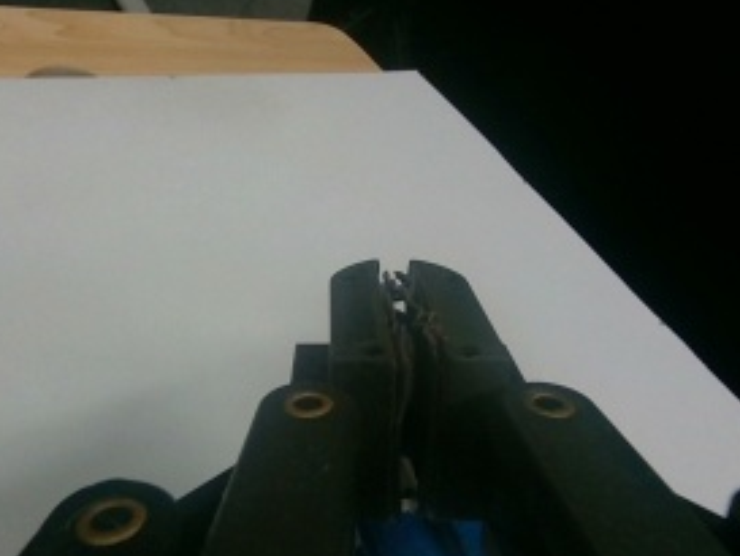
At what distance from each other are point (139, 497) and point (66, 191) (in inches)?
8.66

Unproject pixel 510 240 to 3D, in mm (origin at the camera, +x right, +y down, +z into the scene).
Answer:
(83, -22, 356)

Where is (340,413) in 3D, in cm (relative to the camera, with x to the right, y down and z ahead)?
(-0.4, 1.7, 7.2)

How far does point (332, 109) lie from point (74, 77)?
0.15 metres

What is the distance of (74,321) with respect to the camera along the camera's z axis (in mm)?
207

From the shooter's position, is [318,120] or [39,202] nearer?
[39,202]

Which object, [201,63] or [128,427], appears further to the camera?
[201,63]

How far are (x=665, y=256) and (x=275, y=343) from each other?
67.2 centimetres

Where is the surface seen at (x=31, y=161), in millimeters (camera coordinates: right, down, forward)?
(-146, -50, 247)

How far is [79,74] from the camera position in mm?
328

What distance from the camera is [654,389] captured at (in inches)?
12.49

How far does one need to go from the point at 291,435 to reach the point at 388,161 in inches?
12.04

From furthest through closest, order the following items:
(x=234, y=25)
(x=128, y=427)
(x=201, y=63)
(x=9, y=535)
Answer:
(x=234, y=25)
(x=201, y=63)
(x=128, y=427)
(x=9, y=535)

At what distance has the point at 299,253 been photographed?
0.908 feet

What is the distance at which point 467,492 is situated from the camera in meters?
0.08

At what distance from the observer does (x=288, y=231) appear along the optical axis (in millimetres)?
283

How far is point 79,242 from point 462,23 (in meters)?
1.11

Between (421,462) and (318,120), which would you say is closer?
(421,462)

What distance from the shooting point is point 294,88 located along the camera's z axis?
1.219 ft

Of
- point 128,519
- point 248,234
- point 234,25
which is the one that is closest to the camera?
point 128,519

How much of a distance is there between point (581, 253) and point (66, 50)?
33.4cm

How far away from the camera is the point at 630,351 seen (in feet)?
1.08

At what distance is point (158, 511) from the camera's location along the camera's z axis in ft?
0.19
